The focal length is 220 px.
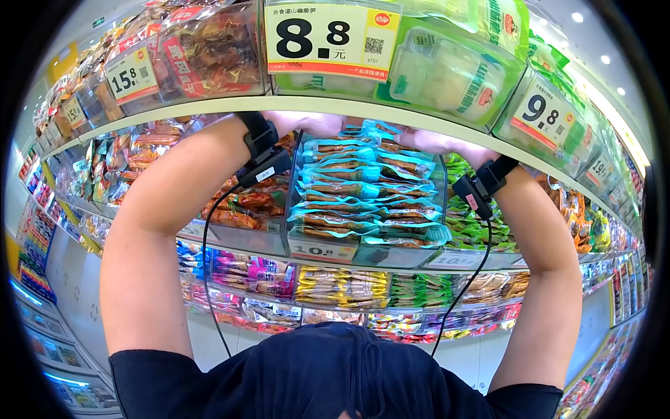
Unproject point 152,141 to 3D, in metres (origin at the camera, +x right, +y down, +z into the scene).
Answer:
(-0.360, -0.147, 0.297)

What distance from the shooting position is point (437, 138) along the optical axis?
24.3 cm

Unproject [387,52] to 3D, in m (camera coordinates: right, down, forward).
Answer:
(0.038, -0.112, 0.113)

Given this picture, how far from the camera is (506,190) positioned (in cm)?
18.6

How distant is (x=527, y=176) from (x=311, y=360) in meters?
0.322

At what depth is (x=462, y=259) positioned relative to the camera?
291mm

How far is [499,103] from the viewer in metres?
0.126

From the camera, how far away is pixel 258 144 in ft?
0.655

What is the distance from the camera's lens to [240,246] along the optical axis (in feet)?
1.066

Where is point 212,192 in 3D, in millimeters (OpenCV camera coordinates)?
(-121, -23, 191)

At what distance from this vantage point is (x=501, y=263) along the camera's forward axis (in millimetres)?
317

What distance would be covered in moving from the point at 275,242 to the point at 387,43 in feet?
0.966

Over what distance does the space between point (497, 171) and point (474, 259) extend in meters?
0.162

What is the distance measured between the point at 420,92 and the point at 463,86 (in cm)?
3.8

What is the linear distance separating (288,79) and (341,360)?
293mm

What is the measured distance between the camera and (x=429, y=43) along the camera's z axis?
0.334ft

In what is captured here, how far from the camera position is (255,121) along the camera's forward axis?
0.621ft
